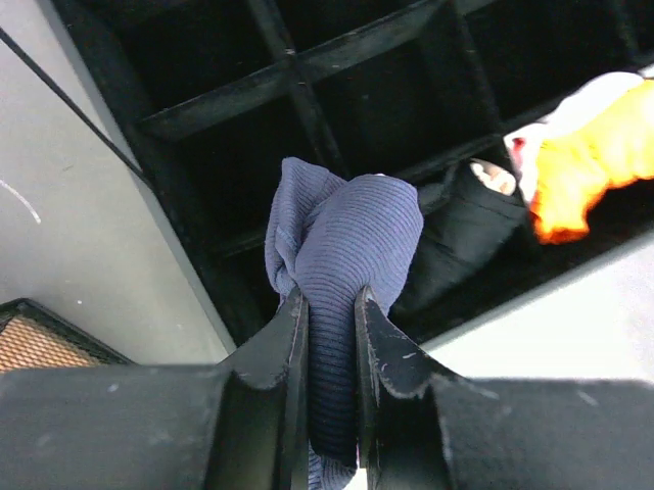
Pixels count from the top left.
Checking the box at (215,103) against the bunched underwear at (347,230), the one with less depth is the bunched underwear.
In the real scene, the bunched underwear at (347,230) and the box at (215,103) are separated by 4.5 inches, point to point.
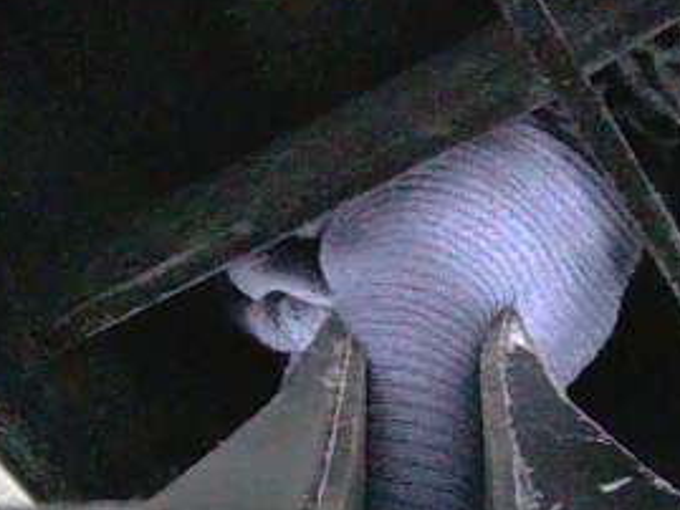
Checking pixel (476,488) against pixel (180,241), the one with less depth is pixel (476,488).
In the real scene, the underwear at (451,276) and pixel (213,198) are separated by 2.0 inches, point to point.
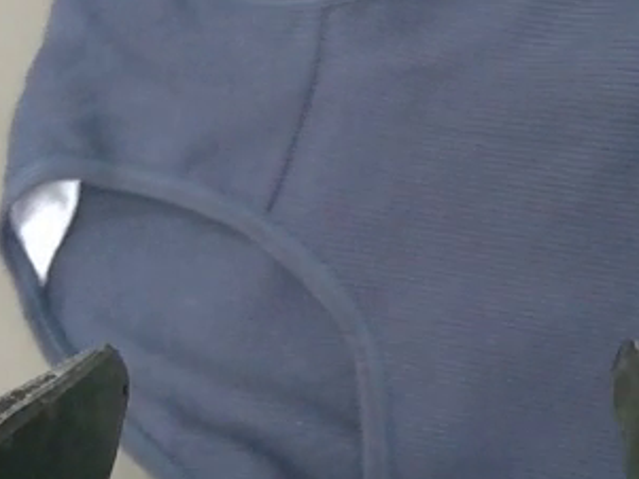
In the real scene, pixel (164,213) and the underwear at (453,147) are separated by 3.6 inches, point to point.
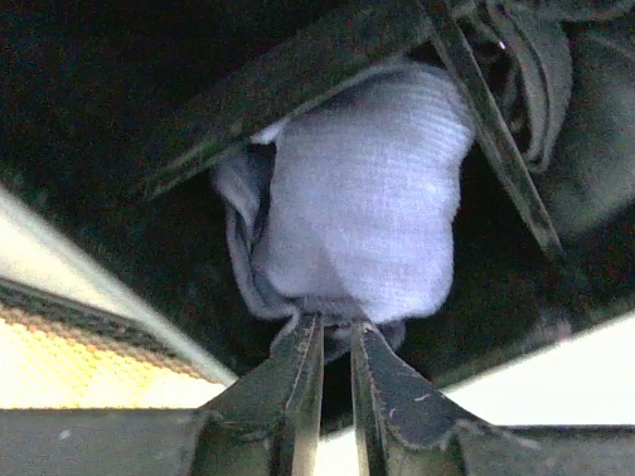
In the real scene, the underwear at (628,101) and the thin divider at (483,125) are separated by 1.4 inches, point to point.
